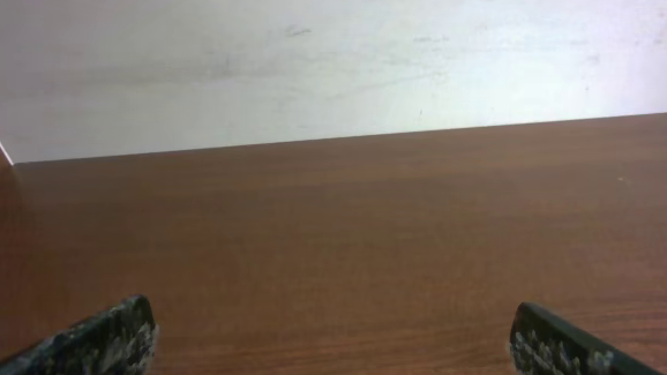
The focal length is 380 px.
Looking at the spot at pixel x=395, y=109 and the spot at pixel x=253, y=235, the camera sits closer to the spot at pixel x=253, y=235.
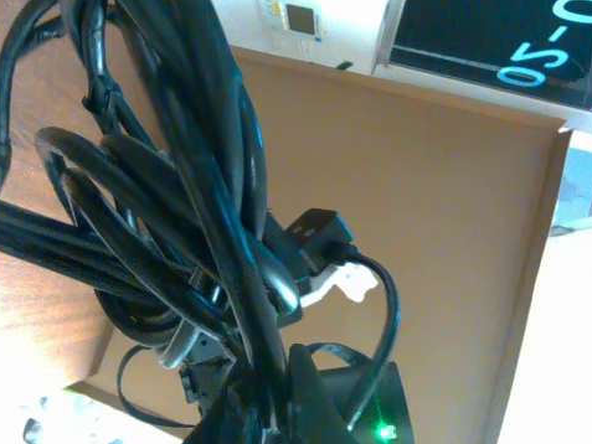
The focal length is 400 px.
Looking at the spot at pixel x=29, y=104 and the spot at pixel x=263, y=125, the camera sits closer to the spot at pixel x=29, y=104.
